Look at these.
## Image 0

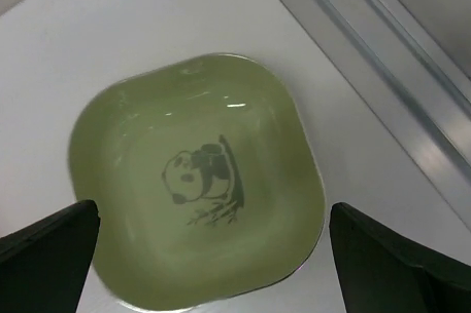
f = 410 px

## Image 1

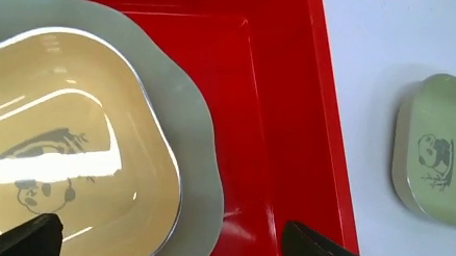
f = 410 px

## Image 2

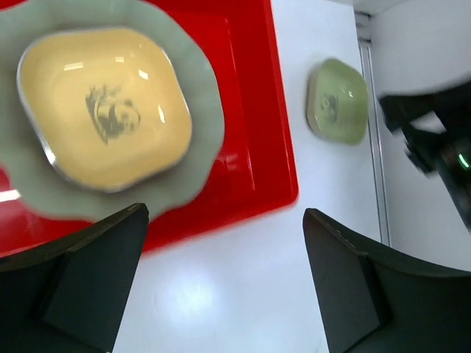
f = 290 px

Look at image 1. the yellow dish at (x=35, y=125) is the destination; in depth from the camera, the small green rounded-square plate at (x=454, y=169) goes closer
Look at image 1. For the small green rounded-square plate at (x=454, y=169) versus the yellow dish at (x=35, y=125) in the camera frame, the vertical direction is down.
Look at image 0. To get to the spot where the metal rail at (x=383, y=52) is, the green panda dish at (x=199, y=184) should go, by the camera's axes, 0.133 m right, 0.096 m up and 0.024 m forward.
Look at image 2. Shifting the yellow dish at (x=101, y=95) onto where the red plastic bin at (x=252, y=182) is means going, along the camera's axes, 0.164 m right, 0.090 m down and 0.131 m forward.
